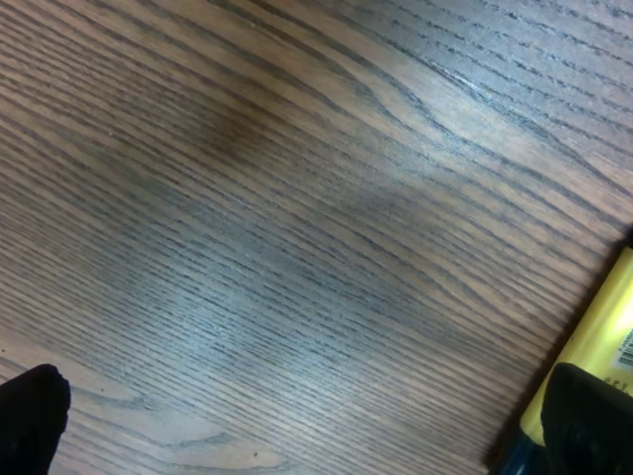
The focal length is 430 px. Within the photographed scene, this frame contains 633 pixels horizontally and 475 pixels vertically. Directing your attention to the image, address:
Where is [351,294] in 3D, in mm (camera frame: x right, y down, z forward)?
(13, 21, 160)

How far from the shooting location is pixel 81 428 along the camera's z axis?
18.6 centimetres

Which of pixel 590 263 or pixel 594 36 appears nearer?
pixel 594 36

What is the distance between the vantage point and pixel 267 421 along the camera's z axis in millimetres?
180

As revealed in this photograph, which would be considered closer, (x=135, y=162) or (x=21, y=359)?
(x=135, y=162)

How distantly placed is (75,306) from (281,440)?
4.03 inches

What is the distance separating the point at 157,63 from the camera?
0.135m

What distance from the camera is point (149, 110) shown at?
0.459ft

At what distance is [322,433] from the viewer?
0.595ft

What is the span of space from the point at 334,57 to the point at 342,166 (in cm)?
3.4

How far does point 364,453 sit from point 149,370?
9.8cm

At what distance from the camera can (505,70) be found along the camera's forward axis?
0.436 feet

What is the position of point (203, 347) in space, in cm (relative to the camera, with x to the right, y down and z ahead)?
(-4.5, 4.4, 16.9)

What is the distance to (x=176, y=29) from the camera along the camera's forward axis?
13.2 cm

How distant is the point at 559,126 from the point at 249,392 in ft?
0.487

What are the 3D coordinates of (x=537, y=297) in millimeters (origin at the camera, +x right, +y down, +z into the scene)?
(79, 22, 157)

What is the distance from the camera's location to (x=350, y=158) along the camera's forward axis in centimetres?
14.3

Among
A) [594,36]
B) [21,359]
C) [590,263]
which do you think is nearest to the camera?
[594,36]

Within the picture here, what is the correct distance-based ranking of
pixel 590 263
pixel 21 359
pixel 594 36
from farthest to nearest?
pixel 21 359
pixel 590 263
pixel 594 36

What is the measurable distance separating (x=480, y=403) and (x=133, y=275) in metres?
0.145

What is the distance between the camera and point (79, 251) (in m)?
0.157

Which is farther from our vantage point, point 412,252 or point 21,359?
point 21,359

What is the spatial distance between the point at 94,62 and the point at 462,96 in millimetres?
119
